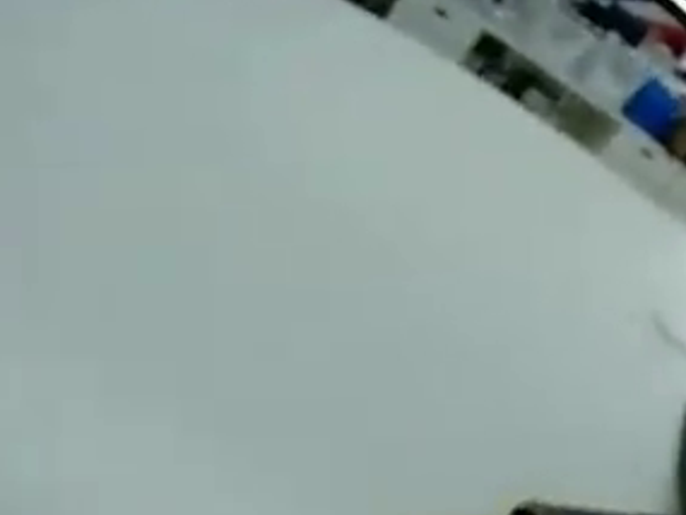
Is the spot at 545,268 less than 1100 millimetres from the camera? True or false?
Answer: true
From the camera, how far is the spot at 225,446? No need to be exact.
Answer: approximately 20 centimetres
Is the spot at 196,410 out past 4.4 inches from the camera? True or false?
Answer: true
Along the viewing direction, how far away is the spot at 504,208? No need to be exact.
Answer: approximately 51 centimetres
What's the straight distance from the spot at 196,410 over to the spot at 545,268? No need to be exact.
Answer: approximately 35 centimetres
